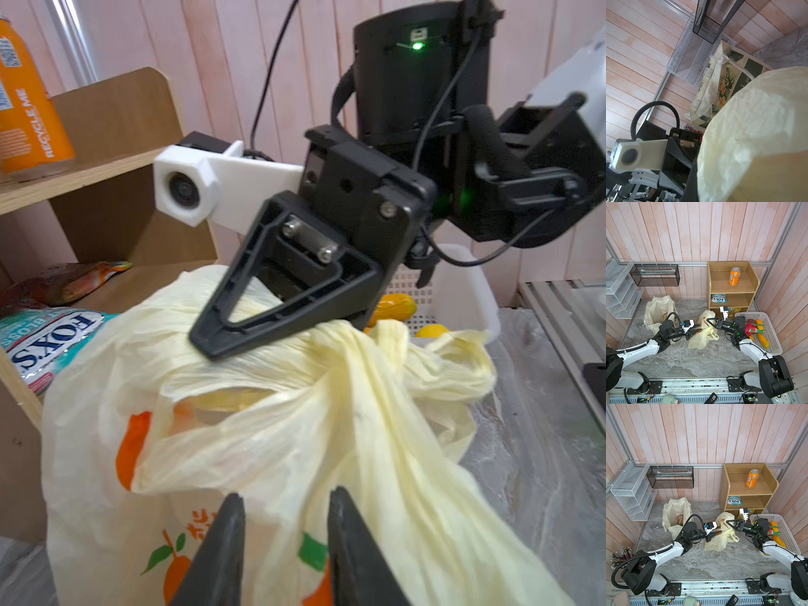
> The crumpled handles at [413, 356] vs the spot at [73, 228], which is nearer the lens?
The crumpled handles at [413, 356]
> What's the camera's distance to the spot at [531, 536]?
29.7 centimetres
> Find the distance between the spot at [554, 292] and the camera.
60.1 centimetres
